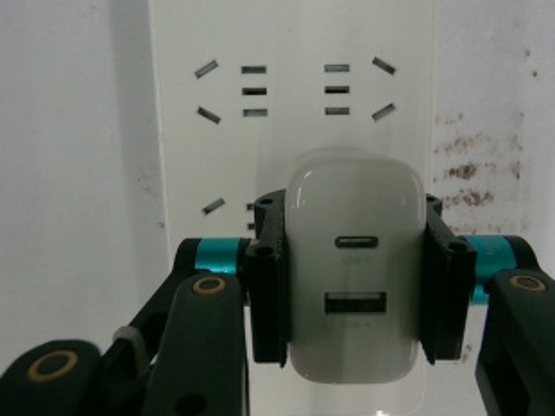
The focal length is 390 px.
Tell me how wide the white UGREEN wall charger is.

2.9 cm

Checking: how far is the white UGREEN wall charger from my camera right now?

8.5 cm

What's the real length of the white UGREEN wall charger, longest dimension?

5.3 cm

